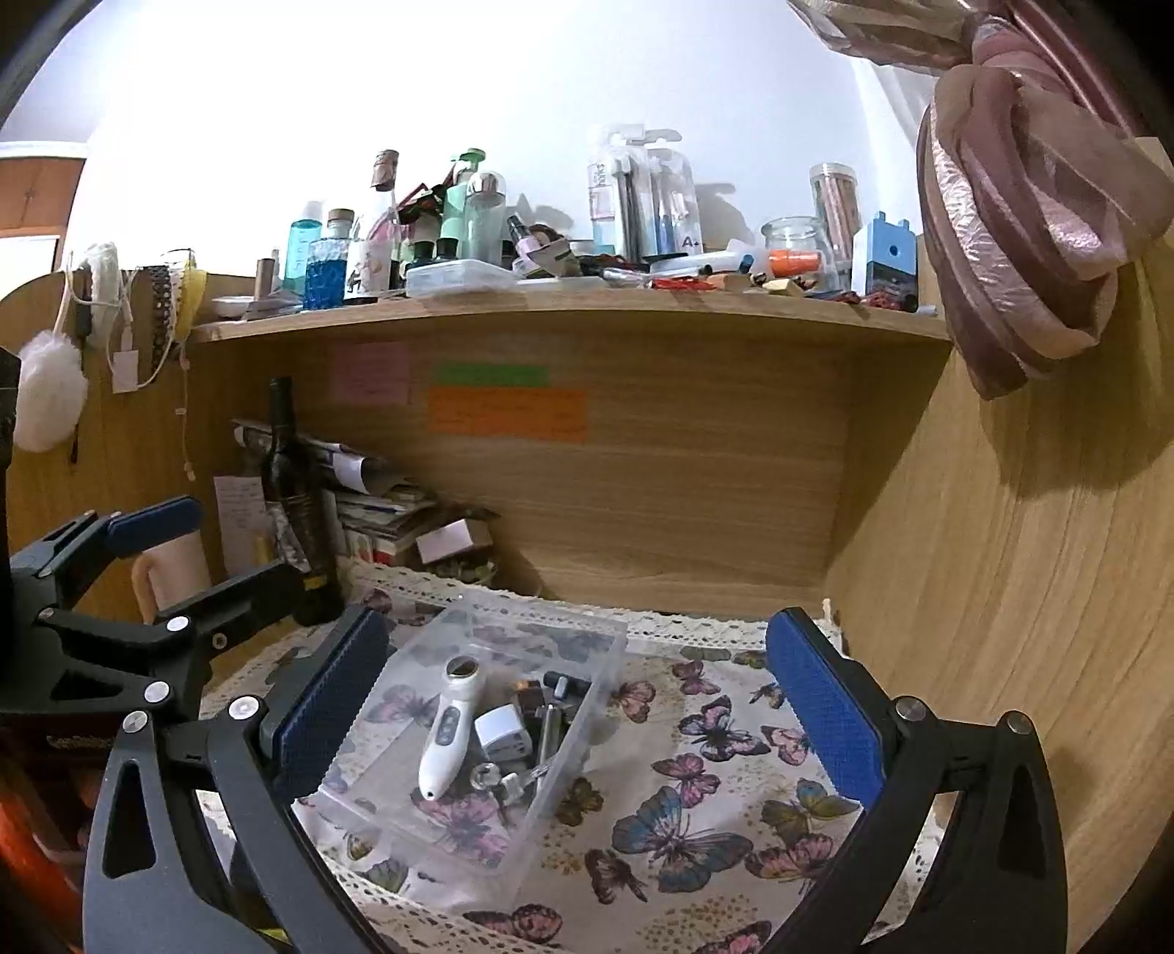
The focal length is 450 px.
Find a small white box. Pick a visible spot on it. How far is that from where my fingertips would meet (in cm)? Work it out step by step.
Where the fingertips would meet: at (579, 611), depth ≈ 12.9 cm
Small white box: at (467, 534), depth ≈ 52.1 cm
Ahead = object depth − fingertip depth = 52.1 − 12.9 = 39.2 cm
Right of the fingertips ≈ -12.9 cm
Down from the fingertips ≈ 2.0 cm
Distance = √(ahead² + right² + down²) = √(39.2² + (-12.9)² + 2.0²) = 41.3 cm
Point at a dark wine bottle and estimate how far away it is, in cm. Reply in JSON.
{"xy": [287, 475], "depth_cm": 42.8}
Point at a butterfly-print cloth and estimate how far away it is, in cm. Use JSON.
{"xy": [698, 823], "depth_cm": 24.9}
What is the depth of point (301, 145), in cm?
52.5
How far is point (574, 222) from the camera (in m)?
0.489
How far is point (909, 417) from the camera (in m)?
0.312
